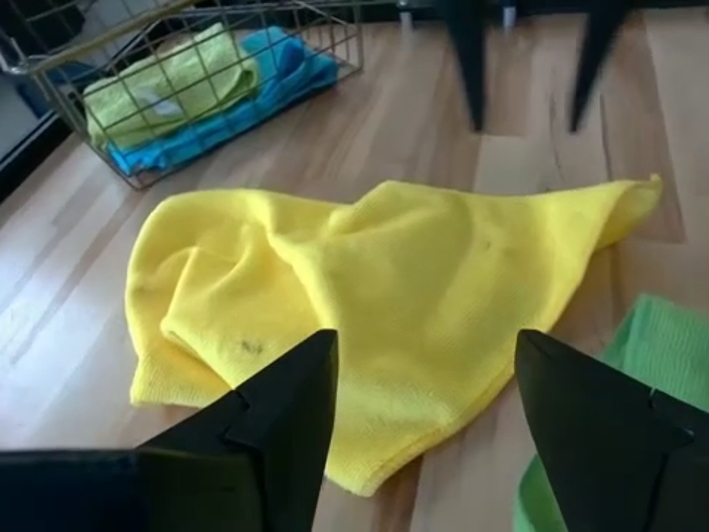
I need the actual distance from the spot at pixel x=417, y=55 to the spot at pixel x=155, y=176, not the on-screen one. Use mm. As the crow flies, the spot at pixel x=417, y=55 to the spot at pixel x=155, y=176 is 272 millimeters.
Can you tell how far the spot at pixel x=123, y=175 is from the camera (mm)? In this image, the depth of the spot at pixel x=123, y=175 is roughly 415 millimeters.
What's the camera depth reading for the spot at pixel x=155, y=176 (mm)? The distance from the camera to the spot at pixel x=155, y=176 is 422 millimeters.
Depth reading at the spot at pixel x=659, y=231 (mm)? Relative to the camera, the spot at pixel x=659, y=231 sits at a depth of 279 millimeters.
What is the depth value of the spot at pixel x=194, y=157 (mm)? In this image, the depth of the spot at pixel x=194, y=157 is roughly 430 millimeters.
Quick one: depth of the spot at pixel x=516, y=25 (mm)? From the lens, the spot at pixel x=516, y=25 is about 472 millimeters away.
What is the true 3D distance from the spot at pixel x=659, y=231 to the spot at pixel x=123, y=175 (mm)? From the spot at pixel x=659, y=231 to the spot at pixel x=123, y=175 it is 408 millimeters.
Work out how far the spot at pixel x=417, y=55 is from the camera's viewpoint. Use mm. Relative to the camera, the spot at pixel x=417, y=55 sits at a depth of 472 millimeters.
